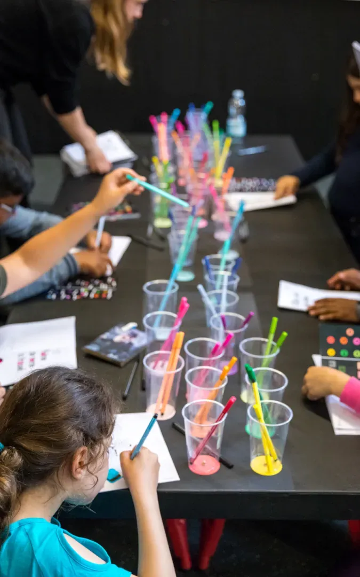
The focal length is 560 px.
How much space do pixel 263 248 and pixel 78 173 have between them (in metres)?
0.96

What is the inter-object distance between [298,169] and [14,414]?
1733 mm

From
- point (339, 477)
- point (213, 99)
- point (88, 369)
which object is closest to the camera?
point (339, 477)

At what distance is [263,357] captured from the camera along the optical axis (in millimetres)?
1205

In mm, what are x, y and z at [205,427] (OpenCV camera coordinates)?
(47, 261, 1044)

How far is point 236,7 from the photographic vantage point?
3619mm

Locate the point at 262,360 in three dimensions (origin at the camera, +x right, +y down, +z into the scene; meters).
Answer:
(0.18, 0.16, 1.22)

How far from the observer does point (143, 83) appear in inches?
153

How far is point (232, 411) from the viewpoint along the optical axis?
1178 mm

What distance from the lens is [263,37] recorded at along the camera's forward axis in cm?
373

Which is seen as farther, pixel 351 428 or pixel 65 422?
pixel 351 428

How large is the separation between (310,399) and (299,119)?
10.6 ft

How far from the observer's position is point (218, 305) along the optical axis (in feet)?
4.71

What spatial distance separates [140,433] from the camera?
110cm

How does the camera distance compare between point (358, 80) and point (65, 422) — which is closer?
point (65, 422)

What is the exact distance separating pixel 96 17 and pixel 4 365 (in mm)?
1457

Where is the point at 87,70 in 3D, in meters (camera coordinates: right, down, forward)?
(-0.64, -1.50, 3.83)

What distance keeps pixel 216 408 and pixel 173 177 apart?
1.41 m

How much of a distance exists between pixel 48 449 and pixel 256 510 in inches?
16.0

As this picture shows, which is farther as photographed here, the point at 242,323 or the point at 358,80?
the point at 358,80

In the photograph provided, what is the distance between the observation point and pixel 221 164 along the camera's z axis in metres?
2.26

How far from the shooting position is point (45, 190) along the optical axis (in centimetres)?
385

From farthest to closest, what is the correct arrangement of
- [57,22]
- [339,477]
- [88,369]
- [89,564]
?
[57,22] → [88,369] → [339,477] → [89,564]
